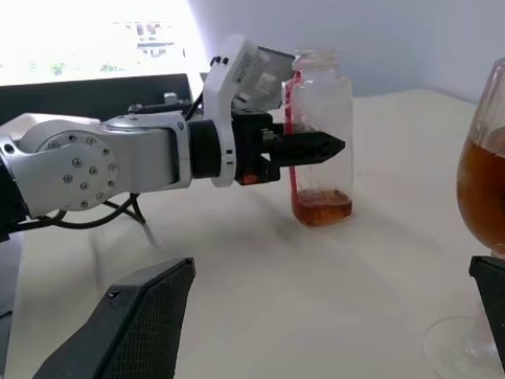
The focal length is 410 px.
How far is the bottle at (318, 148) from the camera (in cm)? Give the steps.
Actual span ≈ 15.9 cm
Opposite edges: (317, 48), (319, 225)
Span in pixels = √((319 − 317)² + (225 − 48)²) = 177 px
Depth = focal length × actual span ÷ span in pixels = 410 × 15.9 ÷ 177 = 36.8 cm
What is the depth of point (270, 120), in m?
0.35
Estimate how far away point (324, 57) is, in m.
0.33
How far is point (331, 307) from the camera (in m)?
0.31
